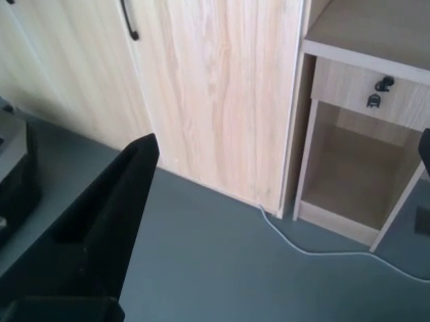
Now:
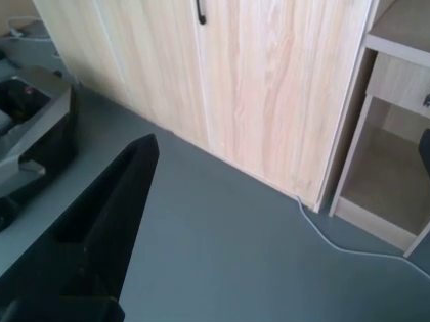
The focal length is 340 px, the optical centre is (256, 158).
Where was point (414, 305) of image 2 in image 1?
[383, 299]
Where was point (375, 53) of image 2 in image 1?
[314, 58]
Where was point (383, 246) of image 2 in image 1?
[348, 244]
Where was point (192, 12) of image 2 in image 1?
[123, 28]
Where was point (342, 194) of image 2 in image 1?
[303, 198]
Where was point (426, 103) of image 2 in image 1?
[369, 104]
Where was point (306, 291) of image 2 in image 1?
[277, 301]
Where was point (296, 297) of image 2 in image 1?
[267, 309]
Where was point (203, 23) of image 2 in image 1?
[136, 38]
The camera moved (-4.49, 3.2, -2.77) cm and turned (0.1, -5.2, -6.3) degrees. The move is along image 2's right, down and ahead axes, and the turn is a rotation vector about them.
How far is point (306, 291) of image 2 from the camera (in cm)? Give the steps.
Same point in image 1: (277, 301)
Lens distortion: small
Without the rotation = (277, 301) rotated by (-0.1, 5.2, 6.3) degrees = (292, 306)
Parallax in y = 306 − 291 = 15 px
Pixels from centre = 306 − 158 = 148 px
Depth = (focal length × move down − pixels from centre × move ahead) ÷ parallax = (340 × 3.2 − 148 × (-2.77)) ÷ 15 = (1088 − (-409.96)) ÷ 15 = 1497.96 ÷ 15 = 99.9 cm
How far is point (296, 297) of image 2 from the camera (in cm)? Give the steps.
Same point in image 1: (267, 309)
Lens distortion: small
Without the rotation = (267, 309) rotated by (-0.1, 5.2, 6.3) degrees = (281, 312)
Parallax in x = 281 − 296 = -15 px
Pixels from centre = 281 − 256 = 25 px
Depth = (focal length × move right − pixels from centre × move ahead) ÷ parallax = (340 × (-4.49) − 25 × (-2.77)) ÷ (-15) = (-1526.6 − (-69.25)) ÷ (-15) = -1457.35 ÷ (-15) = 97.2 cm
